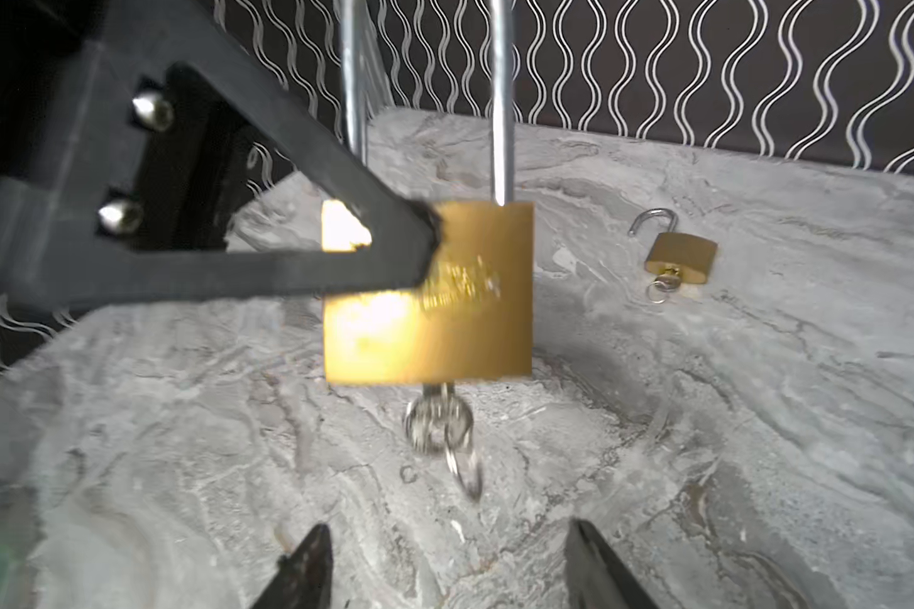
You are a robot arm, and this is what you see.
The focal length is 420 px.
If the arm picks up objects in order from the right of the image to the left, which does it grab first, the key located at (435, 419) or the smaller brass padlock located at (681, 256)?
the smaller brass padlock

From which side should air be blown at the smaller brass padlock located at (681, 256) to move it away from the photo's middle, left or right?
left

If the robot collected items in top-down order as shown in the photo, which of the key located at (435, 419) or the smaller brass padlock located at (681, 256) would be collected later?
the key

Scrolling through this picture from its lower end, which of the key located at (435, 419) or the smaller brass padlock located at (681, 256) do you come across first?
the key

